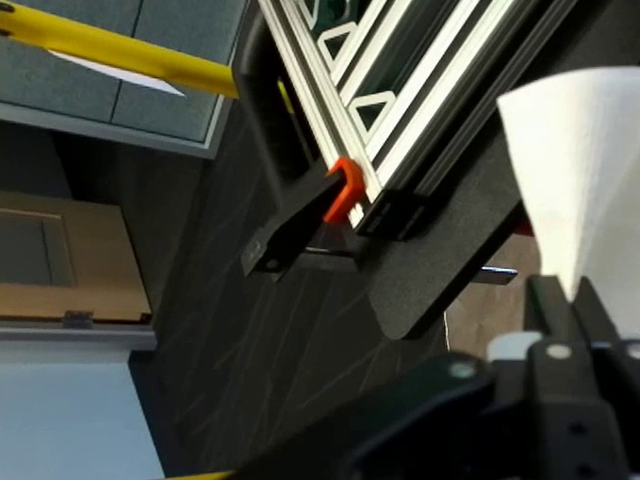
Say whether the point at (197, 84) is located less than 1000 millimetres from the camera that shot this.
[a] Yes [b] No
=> [b]
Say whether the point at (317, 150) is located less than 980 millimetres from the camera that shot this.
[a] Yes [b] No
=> [a]
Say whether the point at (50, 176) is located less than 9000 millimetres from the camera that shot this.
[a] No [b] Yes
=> [b]
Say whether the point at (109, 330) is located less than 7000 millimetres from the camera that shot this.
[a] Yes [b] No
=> [a]
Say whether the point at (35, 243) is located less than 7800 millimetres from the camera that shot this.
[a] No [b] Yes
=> [b]
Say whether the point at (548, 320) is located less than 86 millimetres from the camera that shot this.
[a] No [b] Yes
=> [a]
